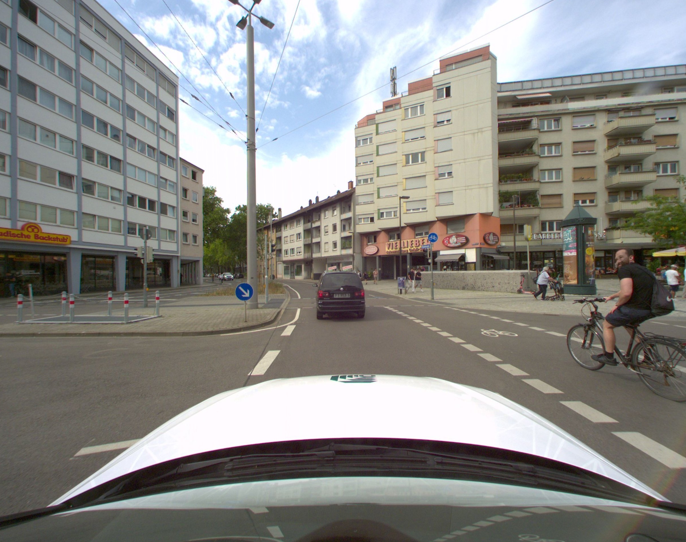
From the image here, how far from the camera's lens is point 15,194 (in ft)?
62.2

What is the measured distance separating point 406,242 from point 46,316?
3069 cm

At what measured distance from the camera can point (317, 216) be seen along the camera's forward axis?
51550 mm

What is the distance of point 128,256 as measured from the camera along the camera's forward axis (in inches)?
1085

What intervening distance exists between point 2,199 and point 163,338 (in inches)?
829

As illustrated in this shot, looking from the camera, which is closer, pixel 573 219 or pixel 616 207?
pixel 573 219

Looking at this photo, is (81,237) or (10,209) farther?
(81,237)

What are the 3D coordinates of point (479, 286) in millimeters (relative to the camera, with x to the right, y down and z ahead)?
(9942, 1136, 19815)

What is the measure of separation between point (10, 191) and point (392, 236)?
34.1m

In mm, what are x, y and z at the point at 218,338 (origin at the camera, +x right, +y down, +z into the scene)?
(-3684, 1976, 8315)

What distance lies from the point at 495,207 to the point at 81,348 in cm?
3245

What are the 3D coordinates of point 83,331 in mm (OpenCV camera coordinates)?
(-7711, 1783, 8433)

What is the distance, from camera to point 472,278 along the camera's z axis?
2017 cm

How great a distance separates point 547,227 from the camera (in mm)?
29430

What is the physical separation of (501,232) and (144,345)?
34499mm

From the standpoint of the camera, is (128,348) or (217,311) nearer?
(128,348)

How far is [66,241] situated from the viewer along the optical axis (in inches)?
855

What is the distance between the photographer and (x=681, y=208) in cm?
1622

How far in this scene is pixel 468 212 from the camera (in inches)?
1074

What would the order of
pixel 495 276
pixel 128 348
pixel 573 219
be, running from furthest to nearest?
pixel 495 276
pixel 573 219
pixel 128 348

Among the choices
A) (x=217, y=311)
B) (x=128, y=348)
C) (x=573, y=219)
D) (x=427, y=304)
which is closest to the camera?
(x=128, y=348)

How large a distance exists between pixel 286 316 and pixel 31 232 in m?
21.6

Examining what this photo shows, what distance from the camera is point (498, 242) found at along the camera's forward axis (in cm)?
2869
